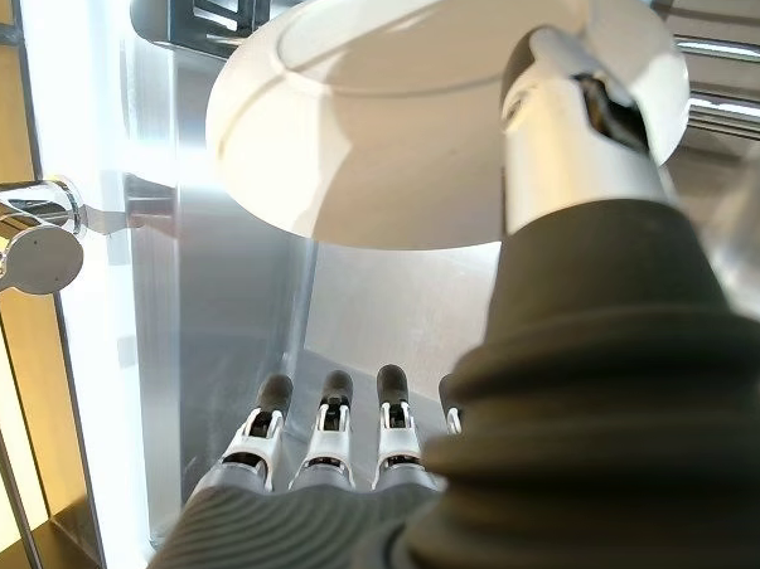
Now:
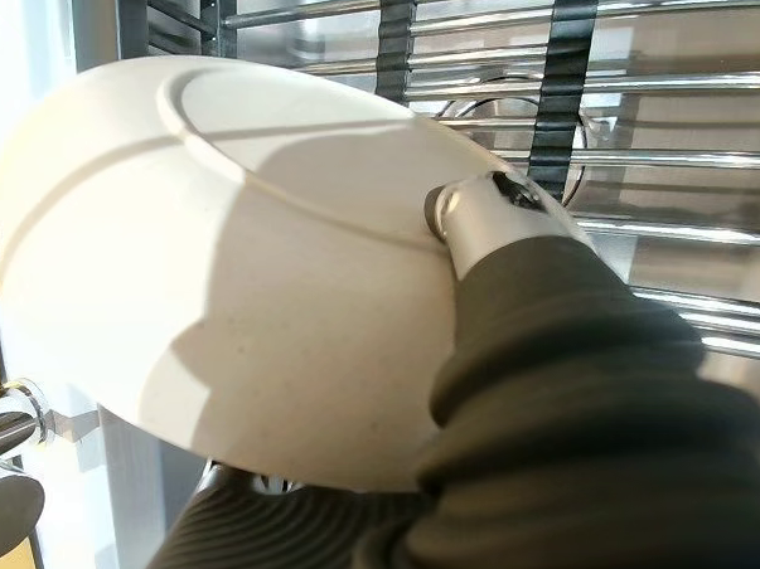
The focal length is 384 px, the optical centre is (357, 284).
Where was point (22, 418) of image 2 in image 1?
[56, 208]
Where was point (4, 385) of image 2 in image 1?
[41, 177]
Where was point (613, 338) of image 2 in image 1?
on the gripper
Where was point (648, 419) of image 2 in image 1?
on the gripper
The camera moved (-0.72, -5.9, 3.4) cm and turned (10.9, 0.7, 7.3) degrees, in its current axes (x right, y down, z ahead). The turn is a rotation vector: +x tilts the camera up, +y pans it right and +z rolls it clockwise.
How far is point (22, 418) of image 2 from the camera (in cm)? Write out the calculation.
In image 1: (56, 208)
Lens distortion: small
With the camera's turn undone = (56, 208) rotated by (-10.9, -0.7, -7.3) degrees = (49, 320)
Disparity in y = 320 - 418 = -98 px
Pixels from centre = 320 - 284 = 36 px
Depth = (focal length * move down - pixels from centre * move ahead) / disparity = (384 * (-5.9) - 36 * 3.4) / (-98) = (-2265.6 - 122.4) / (-98) = -2388 / (-98) = 24.4 cm
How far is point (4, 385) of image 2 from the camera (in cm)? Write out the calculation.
In image 1: (41, 177)
Lens distortion: small
With the camera's turn undone = (41, 177) rotated by (-10.9, -0.7, -7.3) degrees = (35, 292)
Disparity in y = 292 - 385 = -93 px
Pixels from centre = 292 - 284 = 8 px
Depth = (focal length * move down - pixels from centre * move ahead) / disparity = (384 * (-5.9) - 8 * 3.4) / (-93) = (-2265.6 - 27.2) / (-93) = -2292.8 / (-93) = 24.7 cm
